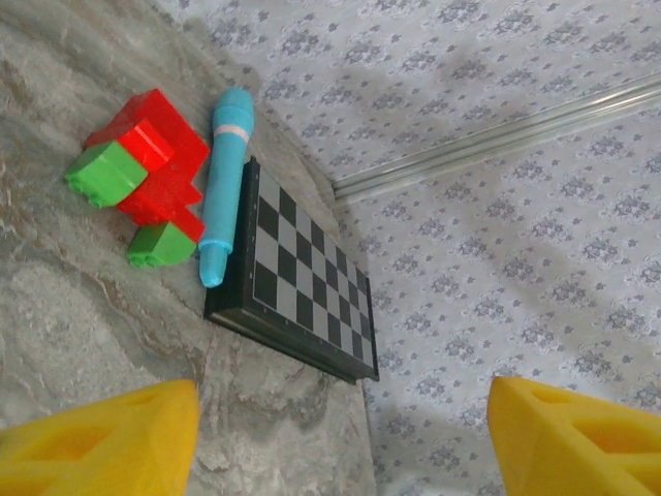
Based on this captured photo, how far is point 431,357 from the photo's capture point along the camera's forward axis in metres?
0.657

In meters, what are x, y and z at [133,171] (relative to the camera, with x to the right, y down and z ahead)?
(-0.135, -0.053, 0.279)

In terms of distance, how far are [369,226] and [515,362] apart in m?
0.338

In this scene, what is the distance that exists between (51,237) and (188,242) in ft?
0.297

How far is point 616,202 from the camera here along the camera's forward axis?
625 mm

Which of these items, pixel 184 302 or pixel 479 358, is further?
pixel 479 358

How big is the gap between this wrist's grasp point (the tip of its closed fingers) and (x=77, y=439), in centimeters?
5.2

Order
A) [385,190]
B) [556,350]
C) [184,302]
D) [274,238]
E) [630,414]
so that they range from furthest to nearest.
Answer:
[385,190]
[556,350]
[274,238]
[184,302]
[630,414]

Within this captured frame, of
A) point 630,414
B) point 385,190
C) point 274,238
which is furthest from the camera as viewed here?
point 385,190

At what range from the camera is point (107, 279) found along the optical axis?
291mm

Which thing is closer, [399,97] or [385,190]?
[399,97]

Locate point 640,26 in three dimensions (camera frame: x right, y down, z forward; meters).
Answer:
(0.420, -0.298, 0.541)

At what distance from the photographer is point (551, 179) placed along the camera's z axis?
67.5 centimetres

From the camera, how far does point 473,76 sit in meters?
0.591

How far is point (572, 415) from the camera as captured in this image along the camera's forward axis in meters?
0.069

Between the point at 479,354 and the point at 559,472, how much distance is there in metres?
0.615

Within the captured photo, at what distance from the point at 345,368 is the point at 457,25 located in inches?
18.29

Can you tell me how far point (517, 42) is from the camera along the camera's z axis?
54.1 cm

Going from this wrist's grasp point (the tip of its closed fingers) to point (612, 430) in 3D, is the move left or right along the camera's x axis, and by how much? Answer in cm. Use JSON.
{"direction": "right", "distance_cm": 4.7}

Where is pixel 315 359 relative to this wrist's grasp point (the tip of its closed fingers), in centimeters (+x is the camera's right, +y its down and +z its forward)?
(-1.8, 10.1, 40.3)

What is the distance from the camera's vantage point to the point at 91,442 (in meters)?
0.072

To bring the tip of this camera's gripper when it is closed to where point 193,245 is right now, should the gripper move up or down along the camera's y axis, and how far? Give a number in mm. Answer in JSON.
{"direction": "up", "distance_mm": 37}

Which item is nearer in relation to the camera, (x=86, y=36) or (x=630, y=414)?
(x=630, y=414)

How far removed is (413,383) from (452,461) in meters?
0.122

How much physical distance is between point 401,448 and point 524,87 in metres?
0.597

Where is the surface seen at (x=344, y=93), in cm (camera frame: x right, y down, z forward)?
(2.3, -22.4, 58.7)

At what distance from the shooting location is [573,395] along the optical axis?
7.7 centimetres
